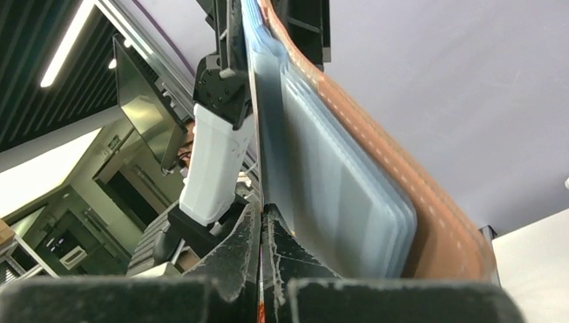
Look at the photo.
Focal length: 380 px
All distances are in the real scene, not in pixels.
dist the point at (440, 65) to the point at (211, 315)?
25.4 in
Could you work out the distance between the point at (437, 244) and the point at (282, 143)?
2.6 in
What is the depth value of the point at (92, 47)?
136.5 in
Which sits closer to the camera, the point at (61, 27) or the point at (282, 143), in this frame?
The point at (282, 143)
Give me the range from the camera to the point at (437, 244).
3.3 in
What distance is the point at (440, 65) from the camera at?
23.9 in
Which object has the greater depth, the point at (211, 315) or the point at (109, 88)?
The point at (109, 88)
